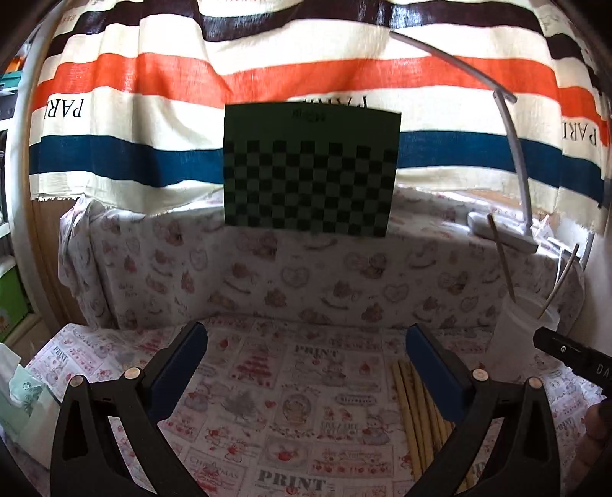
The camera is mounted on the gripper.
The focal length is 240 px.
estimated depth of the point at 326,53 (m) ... 0.234
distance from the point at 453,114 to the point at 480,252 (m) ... 0.230
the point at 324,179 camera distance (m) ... 0.221
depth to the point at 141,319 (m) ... 0.343
